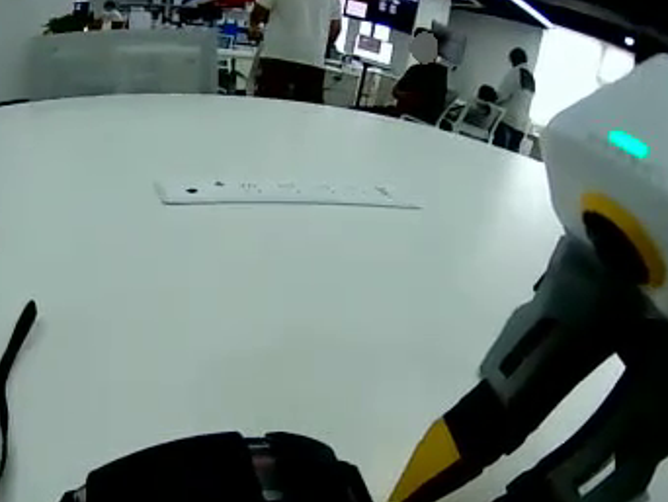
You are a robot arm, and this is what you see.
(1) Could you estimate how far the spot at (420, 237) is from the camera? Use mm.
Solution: 413
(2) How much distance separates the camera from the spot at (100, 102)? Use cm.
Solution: 69.8
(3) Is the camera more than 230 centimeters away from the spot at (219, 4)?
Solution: Yes
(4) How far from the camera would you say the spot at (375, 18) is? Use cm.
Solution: 356.1
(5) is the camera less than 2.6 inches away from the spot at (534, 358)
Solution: No
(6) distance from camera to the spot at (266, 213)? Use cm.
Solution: 36.4
